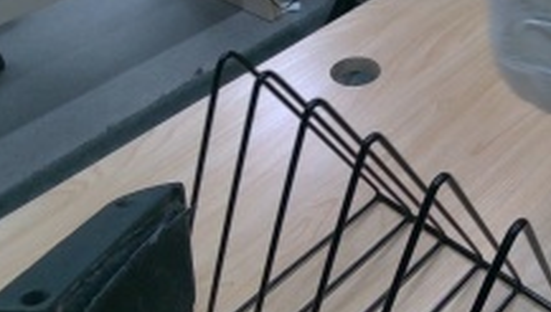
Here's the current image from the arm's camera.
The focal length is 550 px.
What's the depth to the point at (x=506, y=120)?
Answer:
45.2 centimeters.
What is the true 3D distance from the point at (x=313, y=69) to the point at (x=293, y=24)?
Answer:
126.0 centimeters.
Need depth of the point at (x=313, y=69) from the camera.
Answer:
54.9 centimeters.
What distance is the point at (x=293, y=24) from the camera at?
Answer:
176.5 centimeters.
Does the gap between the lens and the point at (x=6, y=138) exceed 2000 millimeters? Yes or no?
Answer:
No.
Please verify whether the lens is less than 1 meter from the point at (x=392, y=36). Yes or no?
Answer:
Yes.
